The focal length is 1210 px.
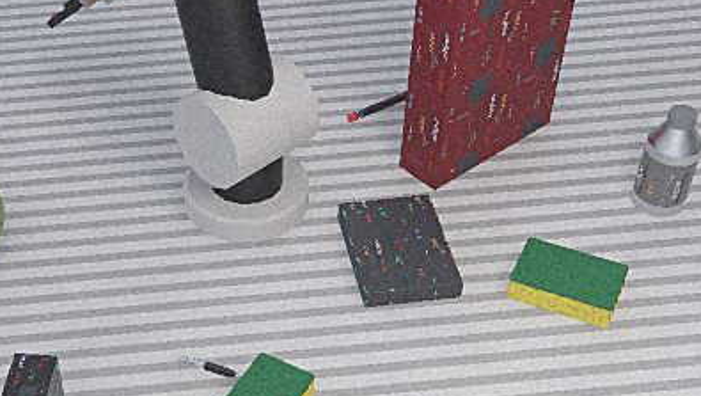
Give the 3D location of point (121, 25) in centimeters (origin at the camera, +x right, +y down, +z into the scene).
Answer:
(-31.9, -24.2, 169.3)

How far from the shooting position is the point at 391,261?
132.6 centimetres

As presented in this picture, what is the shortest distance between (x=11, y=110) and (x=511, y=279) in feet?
2.220

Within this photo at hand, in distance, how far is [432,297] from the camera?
1.312m

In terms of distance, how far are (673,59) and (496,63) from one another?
38.1 centimetres

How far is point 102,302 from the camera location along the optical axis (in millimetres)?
1288

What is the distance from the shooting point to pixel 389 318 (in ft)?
4.242

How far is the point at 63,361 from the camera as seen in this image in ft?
4.008

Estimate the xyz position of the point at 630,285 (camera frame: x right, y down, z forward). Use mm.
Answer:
(299, 95, 1350)

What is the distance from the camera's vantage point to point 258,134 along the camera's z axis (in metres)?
1.287

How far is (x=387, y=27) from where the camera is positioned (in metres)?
1.712

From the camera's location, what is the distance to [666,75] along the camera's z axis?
1648 mm

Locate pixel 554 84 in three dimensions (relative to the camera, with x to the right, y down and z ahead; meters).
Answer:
(0.243, -0.135, 1.518)

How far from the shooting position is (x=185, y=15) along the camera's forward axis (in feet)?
4.120
